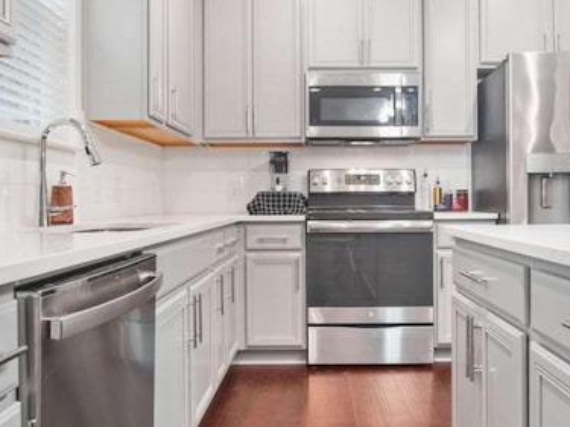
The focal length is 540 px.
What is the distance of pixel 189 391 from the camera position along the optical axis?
6.74ft

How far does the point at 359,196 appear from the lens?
148 inches

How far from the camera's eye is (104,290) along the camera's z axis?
119 centimetres

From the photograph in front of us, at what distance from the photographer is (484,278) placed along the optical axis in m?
1.54

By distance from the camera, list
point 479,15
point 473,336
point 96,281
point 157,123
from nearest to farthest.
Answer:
point 96,281
point 473,336
point 157,123
point 479,15

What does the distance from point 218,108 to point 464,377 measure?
8.16 feet

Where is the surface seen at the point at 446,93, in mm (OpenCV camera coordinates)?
(1099, -817, 3563)

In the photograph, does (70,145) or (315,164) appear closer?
(70,145)

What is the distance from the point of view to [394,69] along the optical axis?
346 cm

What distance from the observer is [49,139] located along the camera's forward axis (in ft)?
7.68

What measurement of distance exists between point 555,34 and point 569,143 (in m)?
0.96

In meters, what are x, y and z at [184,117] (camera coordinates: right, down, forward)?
(-0.59, -0.57, 3.26)

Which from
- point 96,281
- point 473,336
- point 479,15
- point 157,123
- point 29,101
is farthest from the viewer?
point 479,15

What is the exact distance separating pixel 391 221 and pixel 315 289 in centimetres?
63

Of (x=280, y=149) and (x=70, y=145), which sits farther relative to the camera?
(x=280, y=149)

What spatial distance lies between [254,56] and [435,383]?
2.36 metres

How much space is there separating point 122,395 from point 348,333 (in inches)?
83.8

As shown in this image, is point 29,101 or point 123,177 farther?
point 123,177

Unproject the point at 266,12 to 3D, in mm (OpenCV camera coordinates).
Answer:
(-114, -1345, 3617)

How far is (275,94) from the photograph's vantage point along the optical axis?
3629 millimetres

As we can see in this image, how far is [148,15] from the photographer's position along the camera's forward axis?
8.65 feet

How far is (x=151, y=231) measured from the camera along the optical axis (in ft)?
5.38

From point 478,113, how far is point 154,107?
7.05 feet
